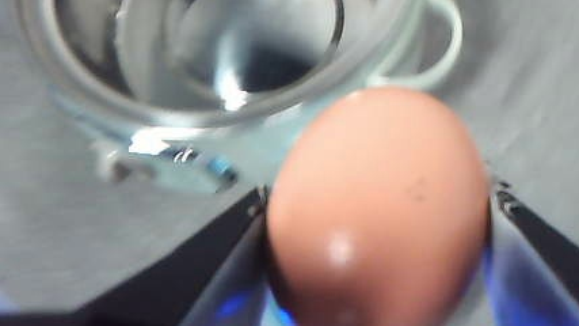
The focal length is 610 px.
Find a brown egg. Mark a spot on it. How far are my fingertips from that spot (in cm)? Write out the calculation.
Where the fingertips would meet: pixel (377, 200), depth ~ 13.4 cm
Brown egg: pixel (377, 205), depth ~ 10.6 cm
Forward = object depth - fingertip depth = 10.6 - 13.4 = -2.8 cm
Right of the fingertips ~ 0.0 cm
Down from the fingertips ~ -0.5 cm
Straight-line distance = sqrt(forward**2 + right**2 + down**2) = sqrt((-2.8)**2 + 0.0**2 + (-0.5)**2) = 2.8 cm
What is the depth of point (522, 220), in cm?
11.1
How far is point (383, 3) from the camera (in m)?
0.344
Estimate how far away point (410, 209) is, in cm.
10.6
